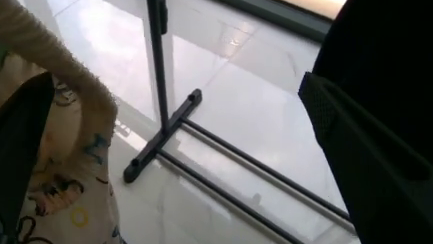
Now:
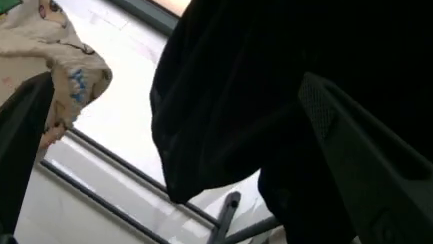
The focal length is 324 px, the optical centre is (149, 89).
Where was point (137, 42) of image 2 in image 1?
[274, 47]
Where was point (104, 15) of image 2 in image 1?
[234, 23]
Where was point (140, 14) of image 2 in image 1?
[273, 17]
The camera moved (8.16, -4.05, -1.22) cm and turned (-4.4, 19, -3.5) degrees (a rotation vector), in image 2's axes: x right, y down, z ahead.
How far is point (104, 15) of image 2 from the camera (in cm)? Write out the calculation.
Same point in image 1: (234, 23)
Lens distortion: small
Without the rotation = (234, 23) rotated by (4.4, -19, 3.5) degrees = (130, 1)
Shift in x = 130 - 104 = 26 px
Pixels from centre = 130 - 149 = -19 px
Depth = (focal length * move right - pixels from centre * move ahead) / shift = (324 * 8.16 - (-19) * (-1.22)) / 26 = (2643.84 - 23.18) / 26 = 2620.66 / 26 = 100.8 cm
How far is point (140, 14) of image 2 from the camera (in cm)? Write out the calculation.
Same point in image 1: (273, 17)
Lens distortion: small
Without the rotation = (273, 17) rotated by (4.4, -19, 3.5) degrees = (166, 0)
Shift in x = 166 - 140 = 26 px
Pixels from centre = 166 - 149 = 17 px
Depth = (focal length * move right - pixels from centre * move ahead) / shift = (324 * 8.16 - 17 * (-1.22)) / 26 = (2643.84 - (-20.74)) / 26 = 2664.58 / 26 = 102.5 cm
